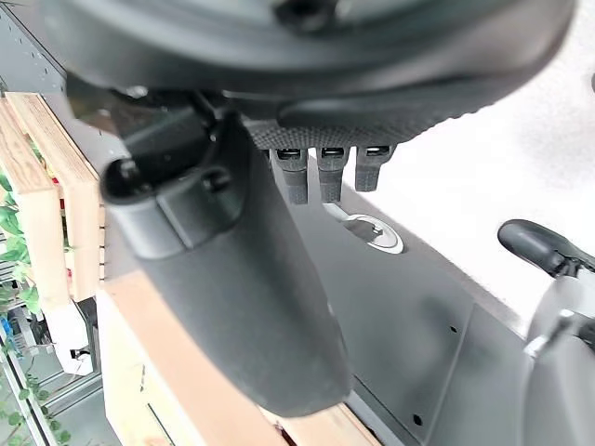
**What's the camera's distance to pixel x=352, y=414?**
Roughly 31.5 centimeters.

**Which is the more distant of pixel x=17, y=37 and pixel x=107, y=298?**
The more distant is pixel x=17, y=37.

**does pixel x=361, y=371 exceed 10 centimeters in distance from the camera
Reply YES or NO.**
YES

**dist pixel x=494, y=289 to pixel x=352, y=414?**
I'd say 42.5 centimeters.

